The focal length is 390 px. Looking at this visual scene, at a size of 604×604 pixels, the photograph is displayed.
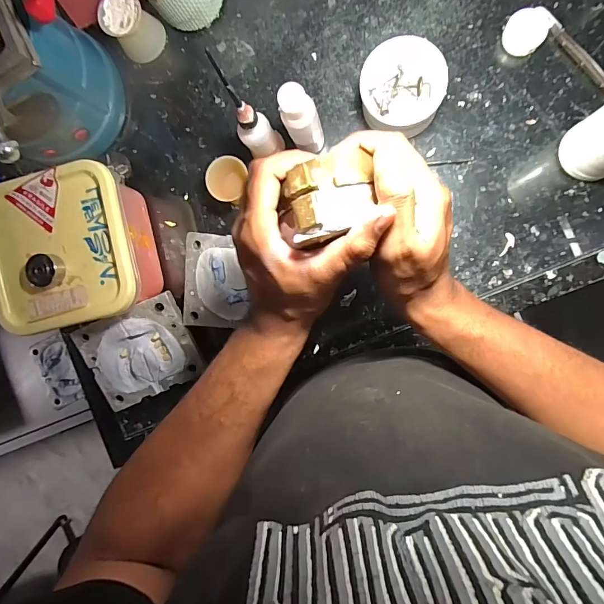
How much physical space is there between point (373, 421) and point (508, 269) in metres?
0.318

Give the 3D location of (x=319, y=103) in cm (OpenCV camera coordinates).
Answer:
(2.3, -25.3, 48.2)

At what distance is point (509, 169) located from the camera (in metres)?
0.454

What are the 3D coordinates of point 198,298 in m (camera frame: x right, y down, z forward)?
(-0.127, -0.005, 0.484)

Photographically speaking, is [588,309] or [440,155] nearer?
[440,155]

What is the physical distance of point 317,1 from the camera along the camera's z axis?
474 mm

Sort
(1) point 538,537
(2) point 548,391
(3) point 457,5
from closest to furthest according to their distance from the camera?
(1) point 538,537 → (2) point 548,391 → (3) point 457,5

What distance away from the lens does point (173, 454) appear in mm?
307

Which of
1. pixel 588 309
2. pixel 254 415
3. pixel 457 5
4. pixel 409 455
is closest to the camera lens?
pixel 409 455

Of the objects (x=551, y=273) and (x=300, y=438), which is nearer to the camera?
(x=300, y=438)

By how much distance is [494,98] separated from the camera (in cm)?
45.0

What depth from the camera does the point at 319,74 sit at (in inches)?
18.90

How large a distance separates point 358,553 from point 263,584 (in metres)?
0.044

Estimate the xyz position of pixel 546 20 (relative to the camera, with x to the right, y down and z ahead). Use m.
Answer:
(0.282, -0.324, 0.422)

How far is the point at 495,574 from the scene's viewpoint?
157 millimetres

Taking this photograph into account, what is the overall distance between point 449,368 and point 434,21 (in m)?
0.427

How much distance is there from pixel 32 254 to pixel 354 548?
1.500ft

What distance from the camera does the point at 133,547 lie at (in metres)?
0.280

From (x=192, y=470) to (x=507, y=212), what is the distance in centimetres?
43.4

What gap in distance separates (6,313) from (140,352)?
0.150m

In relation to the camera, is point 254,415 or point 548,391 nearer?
point 548,391

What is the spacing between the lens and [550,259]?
17.92 inches

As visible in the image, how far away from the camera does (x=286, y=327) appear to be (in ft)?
0.960
